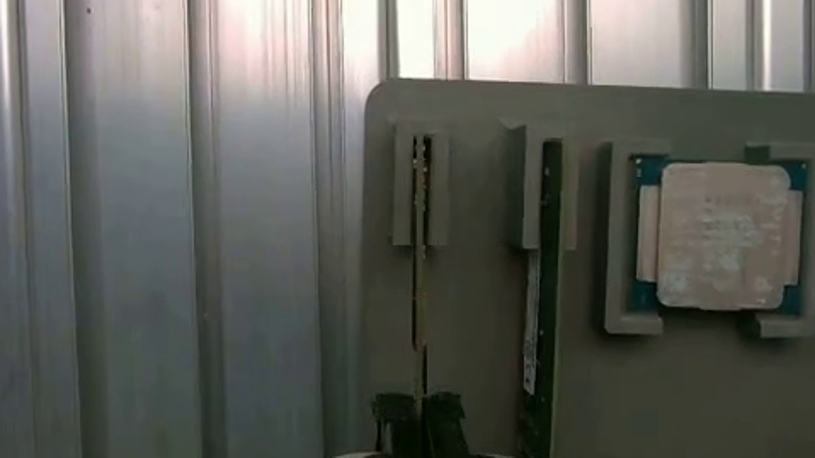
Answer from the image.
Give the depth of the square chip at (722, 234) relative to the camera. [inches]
7.7 inches
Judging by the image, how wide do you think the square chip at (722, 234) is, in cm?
4.2 centimeters
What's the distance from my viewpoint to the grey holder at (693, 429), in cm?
21.0 centimeters
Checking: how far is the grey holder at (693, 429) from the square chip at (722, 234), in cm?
6.4 centimeters
